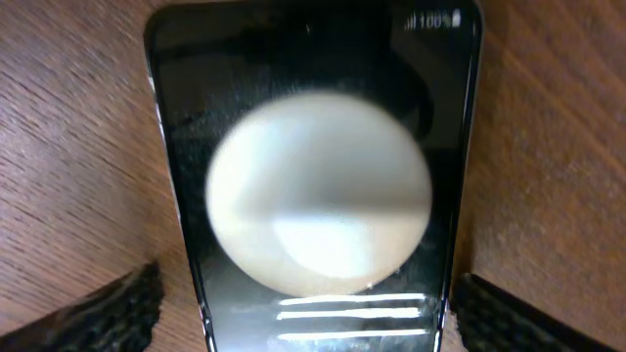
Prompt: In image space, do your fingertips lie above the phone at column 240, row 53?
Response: no

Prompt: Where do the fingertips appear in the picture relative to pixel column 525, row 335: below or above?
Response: above

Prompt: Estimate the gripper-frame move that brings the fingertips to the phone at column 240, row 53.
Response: 16 millimetres left / 66 millimetres up / 8 millimetres forward

